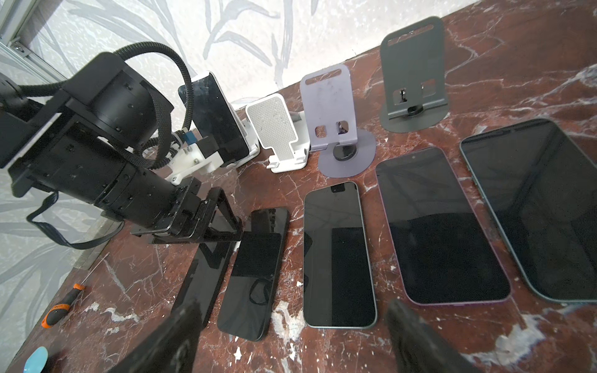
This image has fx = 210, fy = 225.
Looking at this photo, would you say pixel (228, 273) is nearer to the camera than pixel (417, 291)? Reply YES or NO.
Answer: NO
Looking at this photo, would you say pixel (58, 280) is nearer to the camera than pixel (511, 284)? Reply YES or NO.
Answer: NO
Depth to pixel (442, 293), please. Roughly is fine. Write numbers in words.
Answer: Seventeen centimetres
